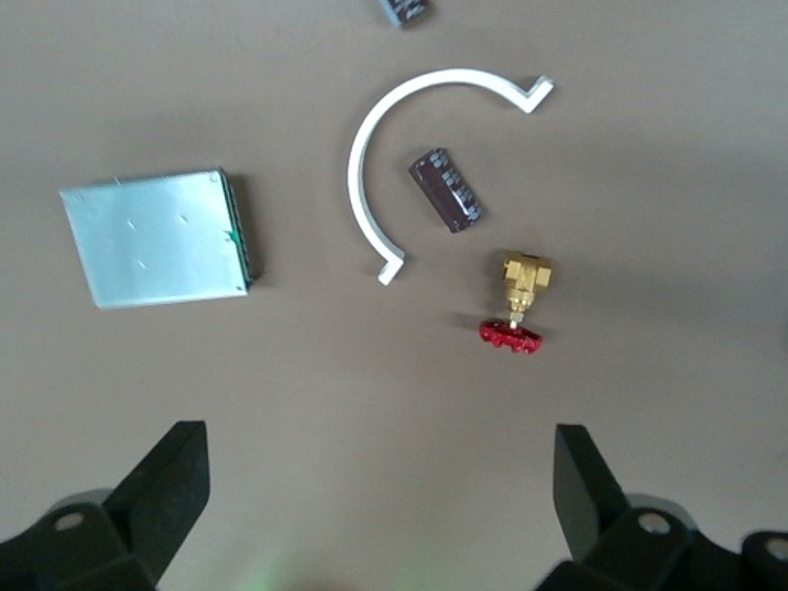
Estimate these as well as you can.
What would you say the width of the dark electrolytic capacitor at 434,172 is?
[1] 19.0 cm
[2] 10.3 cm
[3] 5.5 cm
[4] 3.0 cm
4
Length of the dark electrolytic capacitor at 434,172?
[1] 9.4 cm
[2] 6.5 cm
2
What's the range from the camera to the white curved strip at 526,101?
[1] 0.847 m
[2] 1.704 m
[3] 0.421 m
3
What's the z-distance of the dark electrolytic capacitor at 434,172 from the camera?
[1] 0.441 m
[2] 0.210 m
1
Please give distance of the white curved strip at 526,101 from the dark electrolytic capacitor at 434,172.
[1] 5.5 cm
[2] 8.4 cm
2
